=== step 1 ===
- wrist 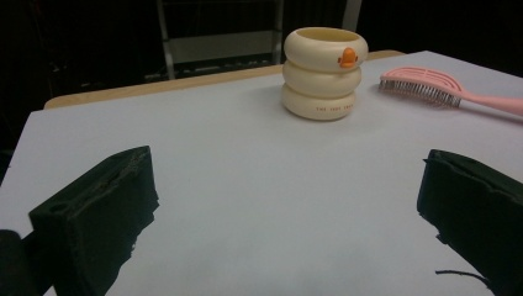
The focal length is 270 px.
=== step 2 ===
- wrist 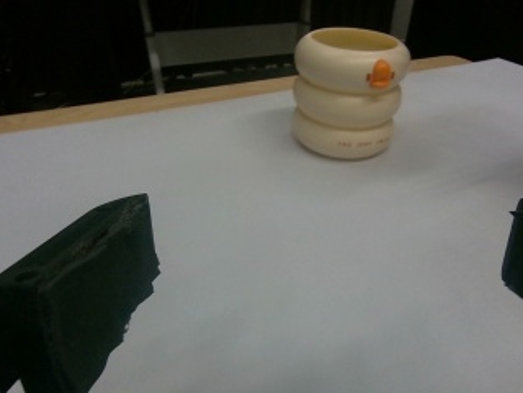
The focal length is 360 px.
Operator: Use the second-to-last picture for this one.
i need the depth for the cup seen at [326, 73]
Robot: Roughly 31.3 cm.
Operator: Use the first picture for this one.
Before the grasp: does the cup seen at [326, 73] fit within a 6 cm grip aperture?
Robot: No.
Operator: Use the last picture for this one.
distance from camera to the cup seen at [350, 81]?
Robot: Its depth is about 28.7 cm.
